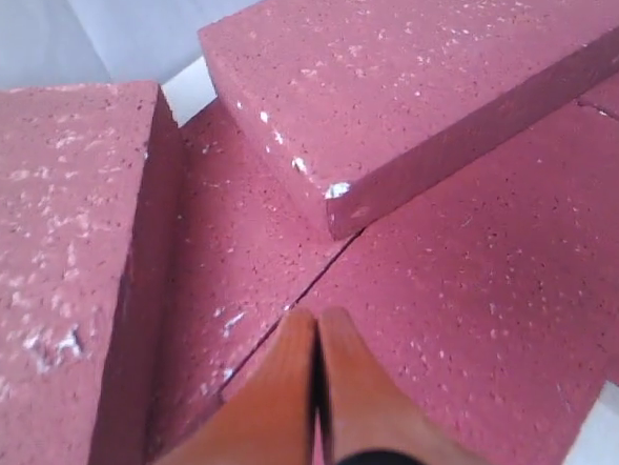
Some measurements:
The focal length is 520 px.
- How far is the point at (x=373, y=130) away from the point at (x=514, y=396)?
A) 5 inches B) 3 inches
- A) 5 inches
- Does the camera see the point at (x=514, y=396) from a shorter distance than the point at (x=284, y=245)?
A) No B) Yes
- B) Yes
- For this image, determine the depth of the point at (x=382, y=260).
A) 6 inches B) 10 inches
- B) 10 inches
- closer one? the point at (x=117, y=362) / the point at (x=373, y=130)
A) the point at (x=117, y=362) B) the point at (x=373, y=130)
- A) the point at (x=117, y=362)
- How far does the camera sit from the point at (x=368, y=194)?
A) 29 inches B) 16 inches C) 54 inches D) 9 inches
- D) 9 inches
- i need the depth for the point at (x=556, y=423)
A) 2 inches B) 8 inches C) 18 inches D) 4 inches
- B) 8 inches
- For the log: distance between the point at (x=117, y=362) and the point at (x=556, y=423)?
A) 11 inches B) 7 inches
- B) 7 inches
